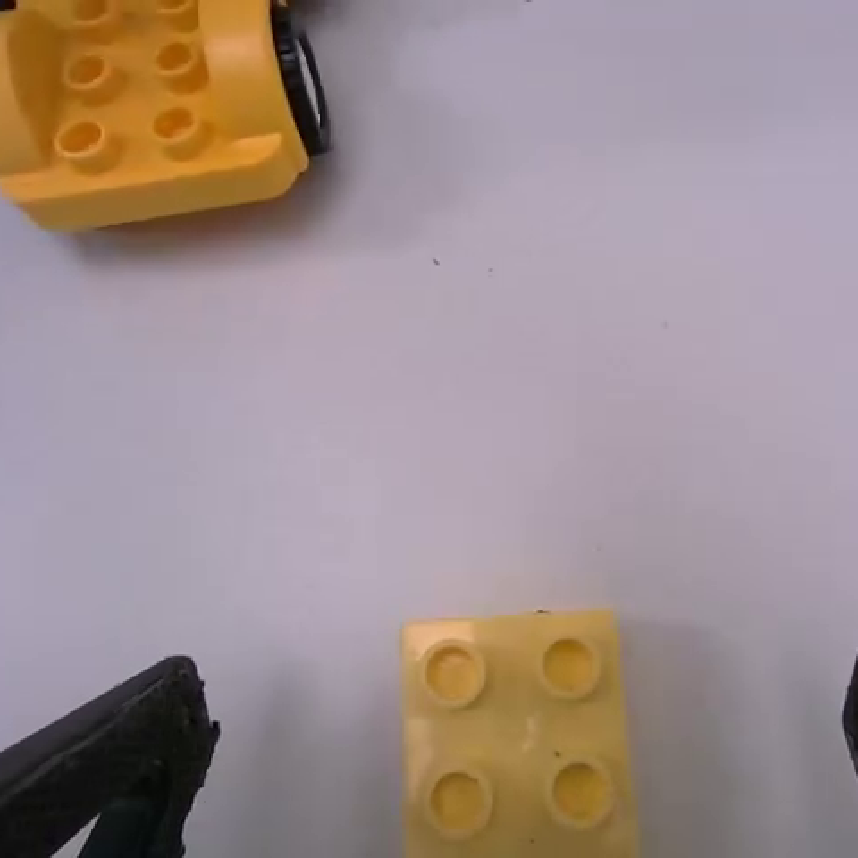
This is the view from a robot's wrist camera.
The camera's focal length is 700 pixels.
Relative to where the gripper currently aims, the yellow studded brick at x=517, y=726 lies 0.1 inches left and 0.2 inches down.
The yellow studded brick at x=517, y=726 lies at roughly 3.8 inches from the camera.
